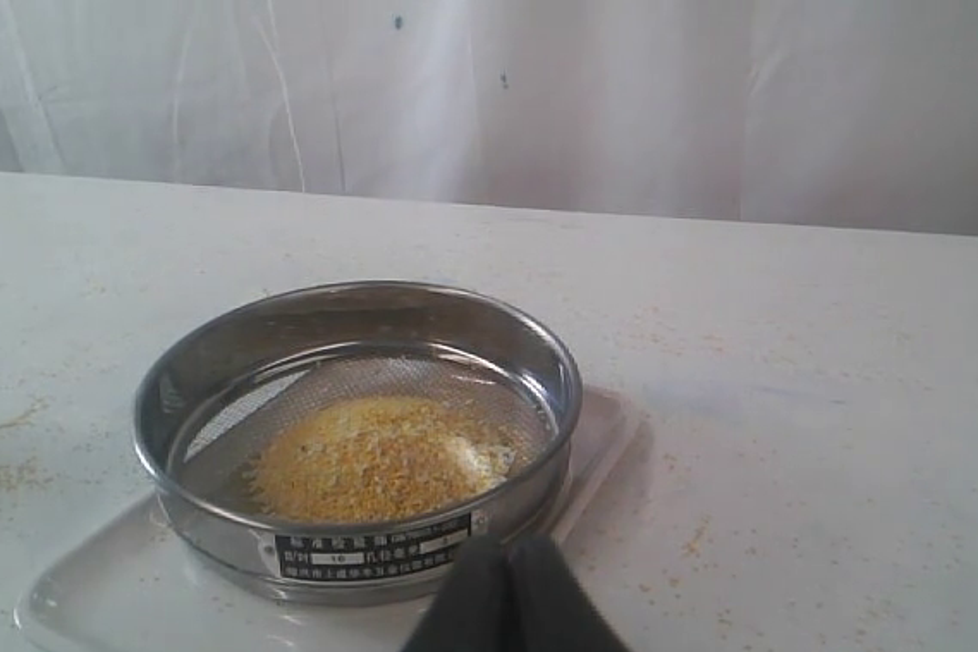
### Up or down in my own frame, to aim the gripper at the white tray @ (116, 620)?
The gripper should go down.

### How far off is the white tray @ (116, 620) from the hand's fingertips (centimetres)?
Around 29.3 centimetres to the white tray @ (116, 620).

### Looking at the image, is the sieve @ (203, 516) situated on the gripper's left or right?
Easy: left.

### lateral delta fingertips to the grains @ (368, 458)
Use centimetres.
Approximately 6.1 centimetres left.

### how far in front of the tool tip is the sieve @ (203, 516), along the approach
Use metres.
Looks like 0.193 metres.

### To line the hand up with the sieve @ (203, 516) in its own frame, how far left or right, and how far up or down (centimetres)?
The gripper should go 11.2 centimetres left and 9.3 centimetres down.

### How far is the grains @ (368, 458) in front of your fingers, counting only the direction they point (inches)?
About 11.4 inches along the axis.

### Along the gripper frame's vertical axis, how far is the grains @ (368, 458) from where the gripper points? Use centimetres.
The gripper should go 11.5 centimetres down.

